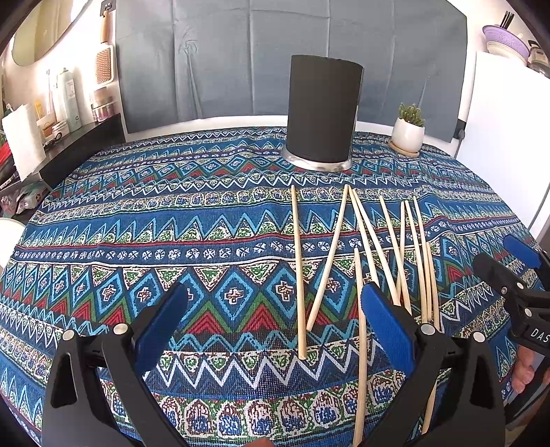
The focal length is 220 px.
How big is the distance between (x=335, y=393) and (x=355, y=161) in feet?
1.108

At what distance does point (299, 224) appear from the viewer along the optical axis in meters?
0.210

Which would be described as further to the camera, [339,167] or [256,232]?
[339,167]

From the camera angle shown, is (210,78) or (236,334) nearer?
(236,334)

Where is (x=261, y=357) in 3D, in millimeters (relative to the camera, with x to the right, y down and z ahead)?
(-8, 81, 112)

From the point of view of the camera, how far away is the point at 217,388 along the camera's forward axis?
0.310ft

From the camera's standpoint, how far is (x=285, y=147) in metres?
0.332

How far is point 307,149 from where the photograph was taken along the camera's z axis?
0.292 metres

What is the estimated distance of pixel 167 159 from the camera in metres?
0.323

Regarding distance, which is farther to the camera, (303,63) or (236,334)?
(303,63)

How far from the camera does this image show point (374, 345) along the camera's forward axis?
11.8cm

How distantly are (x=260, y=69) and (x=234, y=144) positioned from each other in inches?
10.57

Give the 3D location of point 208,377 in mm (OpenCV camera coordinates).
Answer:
(-39, 91, 99)

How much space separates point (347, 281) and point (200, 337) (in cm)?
11.7

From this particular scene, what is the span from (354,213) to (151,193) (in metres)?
0.251

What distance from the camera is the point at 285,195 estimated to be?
0.807 ft

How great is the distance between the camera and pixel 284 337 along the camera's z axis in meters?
0.124

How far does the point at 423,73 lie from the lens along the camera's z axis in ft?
1.454

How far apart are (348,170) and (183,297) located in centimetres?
29.0

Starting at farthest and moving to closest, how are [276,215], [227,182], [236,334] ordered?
[227,182] > [276,215] > [236,334]

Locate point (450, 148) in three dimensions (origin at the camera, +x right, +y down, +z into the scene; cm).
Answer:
(73.5, -31.3, 63.3)

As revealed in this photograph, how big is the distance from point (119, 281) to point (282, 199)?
0.186 m

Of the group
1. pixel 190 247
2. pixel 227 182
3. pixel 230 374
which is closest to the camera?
pixel 230 374
